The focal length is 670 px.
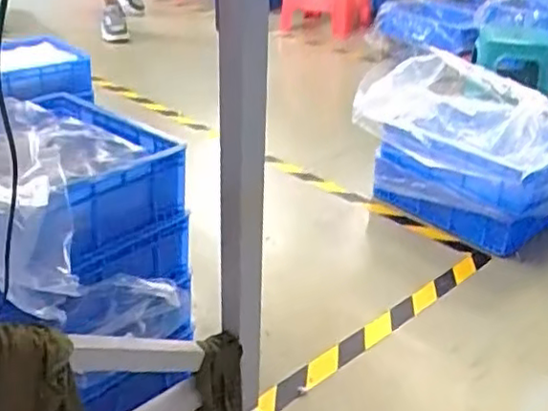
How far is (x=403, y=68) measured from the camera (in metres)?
1.552

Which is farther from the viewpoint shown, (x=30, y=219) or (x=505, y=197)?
(x=505, y=197)

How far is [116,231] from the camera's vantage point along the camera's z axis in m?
0.883

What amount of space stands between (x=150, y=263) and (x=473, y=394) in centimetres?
54.8

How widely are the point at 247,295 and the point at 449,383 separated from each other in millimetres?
383

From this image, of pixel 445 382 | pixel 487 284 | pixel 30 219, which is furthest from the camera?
pixel 487 284

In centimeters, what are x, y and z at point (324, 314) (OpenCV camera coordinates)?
(10.1, 21.9, 134.6)

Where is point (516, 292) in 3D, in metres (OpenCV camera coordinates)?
(0.479, 0.172, 1.315)

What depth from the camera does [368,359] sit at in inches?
44.26

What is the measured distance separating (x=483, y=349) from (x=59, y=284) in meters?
0.773

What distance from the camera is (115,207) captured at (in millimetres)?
869

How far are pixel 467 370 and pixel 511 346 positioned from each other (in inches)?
4.45

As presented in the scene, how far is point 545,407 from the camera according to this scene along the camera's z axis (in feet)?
3.449

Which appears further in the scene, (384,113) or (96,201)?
(384,113)

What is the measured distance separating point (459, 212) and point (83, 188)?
944 mm

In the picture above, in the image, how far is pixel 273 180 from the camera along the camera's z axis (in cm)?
159.0

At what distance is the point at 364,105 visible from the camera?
146.6 cm

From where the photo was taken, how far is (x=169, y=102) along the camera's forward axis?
6.933ft

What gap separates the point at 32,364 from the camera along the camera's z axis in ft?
2.238

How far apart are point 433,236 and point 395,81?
1.191 ft

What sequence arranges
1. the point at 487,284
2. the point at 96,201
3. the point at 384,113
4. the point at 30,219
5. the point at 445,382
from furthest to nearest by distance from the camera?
the point at 384,113 → the point at 487,284 → the point at 445,382 → the point at 96,201 → the point at 30,219

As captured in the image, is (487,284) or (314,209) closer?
(487,284)

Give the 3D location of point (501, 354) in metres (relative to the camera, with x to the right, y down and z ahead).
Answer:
(0.390, 0.255, 1.145)
